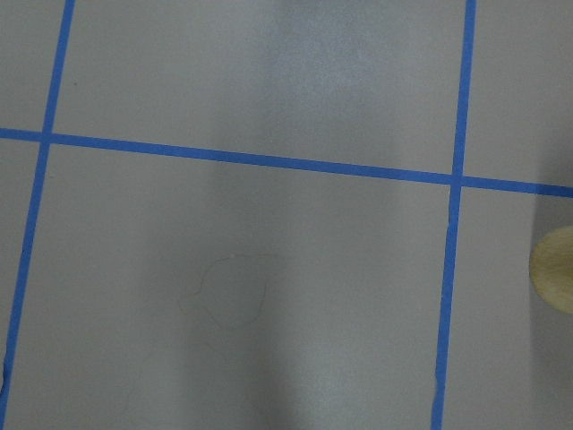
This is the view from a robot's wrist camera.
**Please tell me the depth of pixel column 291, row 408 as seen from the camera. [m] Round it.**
0.38 m.

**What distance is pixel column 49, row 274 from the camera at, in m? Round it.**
0.40 m.

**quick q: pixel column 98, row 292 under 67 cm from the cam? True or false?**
True.

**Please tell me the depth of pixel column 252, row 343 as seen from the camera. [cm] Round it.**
39 cm.

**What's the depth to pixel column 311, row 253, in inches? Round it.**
15 in.

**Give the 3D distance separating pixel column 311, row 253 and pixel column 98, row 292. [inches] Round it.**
8 in.

